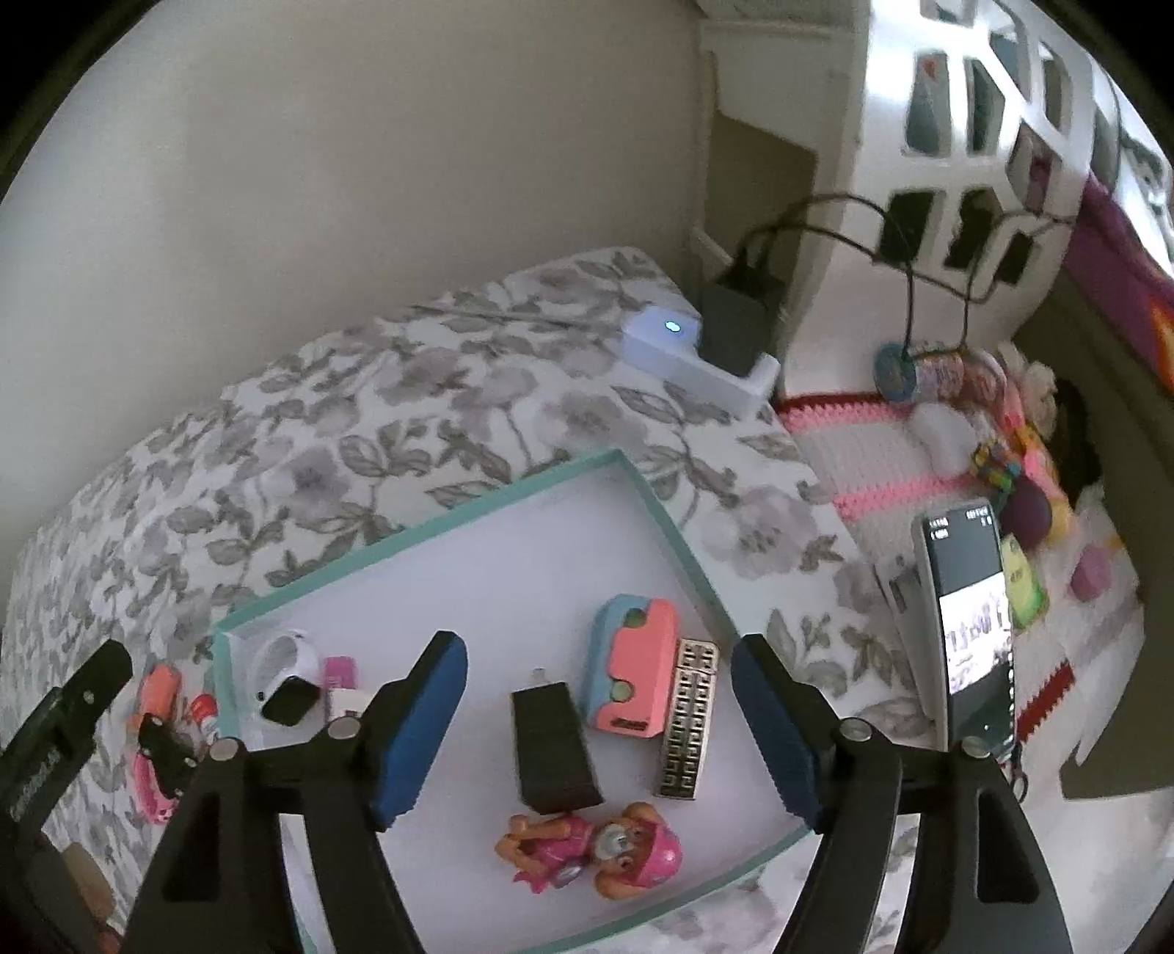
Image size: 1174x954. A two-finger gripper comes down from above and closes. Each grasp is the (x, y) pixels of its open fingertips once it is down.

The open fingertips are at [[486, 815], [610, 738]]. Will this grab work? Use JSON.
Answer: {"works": true}

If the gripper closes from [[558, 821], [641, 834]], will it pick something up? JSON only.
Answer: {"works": false, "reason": "too_narrow"}

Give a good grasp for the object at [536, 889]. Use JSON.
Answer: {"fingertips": [[504, 800], [695, 848]]}

